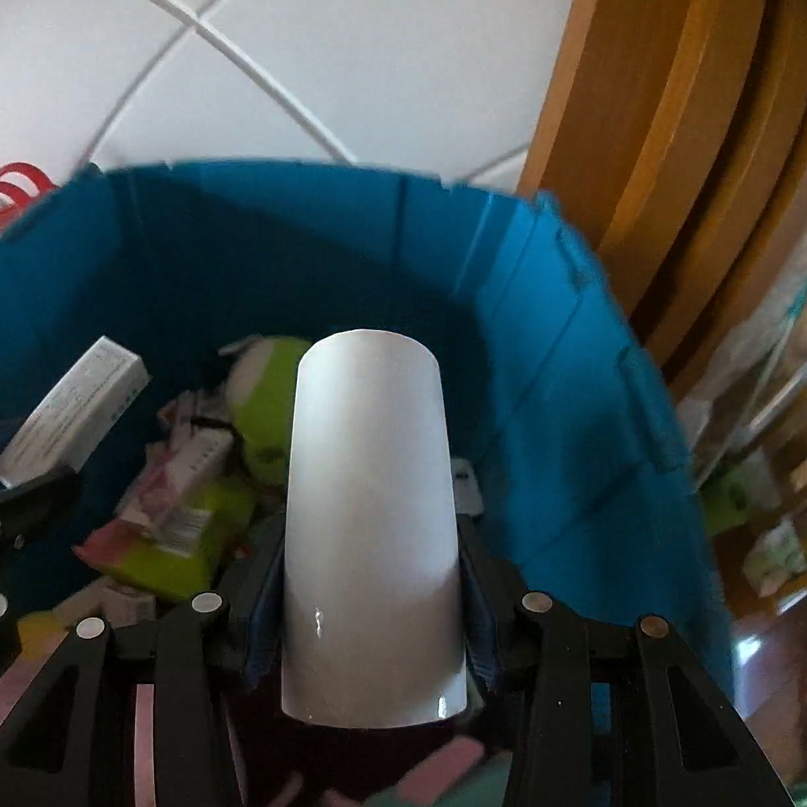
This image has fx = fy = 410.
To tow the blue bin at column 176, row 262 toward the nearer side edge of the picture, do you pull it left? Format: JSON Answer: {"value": "yes"}
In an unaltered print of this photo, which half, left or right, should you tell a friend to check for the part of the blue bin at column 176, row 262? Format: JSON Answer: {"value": "left"}
